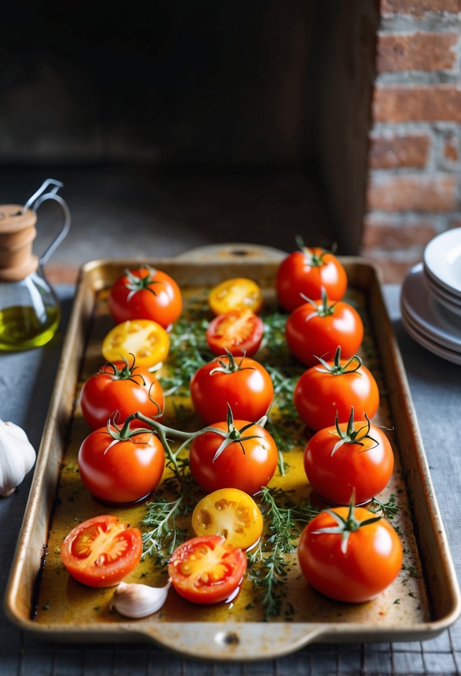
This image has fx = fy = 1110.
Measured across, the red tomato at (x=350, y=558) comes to 7 cm.
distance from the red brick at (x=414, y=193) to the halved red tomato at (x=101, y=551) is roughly 67 cm
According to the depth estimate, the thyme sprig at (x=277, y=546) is 80 cm from the camera.
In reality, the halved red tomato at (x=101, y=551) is 6 cm wide.
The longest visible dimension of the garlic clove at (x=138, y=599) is 4 cm.
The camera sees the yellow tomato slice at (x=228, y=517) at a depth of 80 cm.
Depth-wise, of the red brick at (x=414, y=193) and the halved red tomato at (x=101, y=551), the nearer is the halved red tomato.
